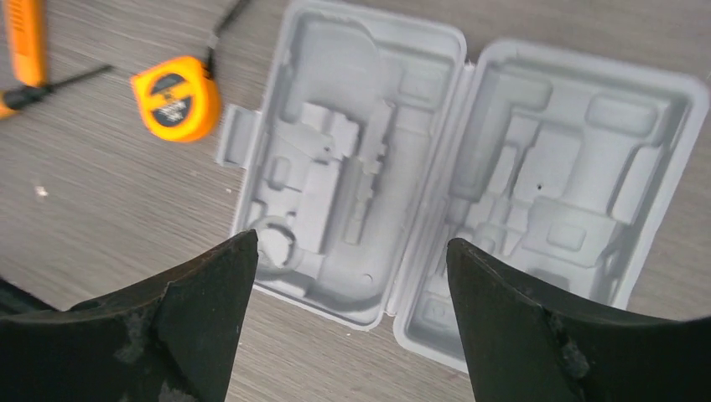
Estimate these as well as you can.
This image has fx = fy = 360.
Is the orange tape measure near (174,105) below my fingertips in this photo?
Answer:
no
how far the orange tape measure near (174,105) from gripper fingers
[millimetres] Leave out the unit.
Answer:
199
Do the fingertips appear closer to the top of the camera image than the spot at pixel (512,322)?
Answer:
yes
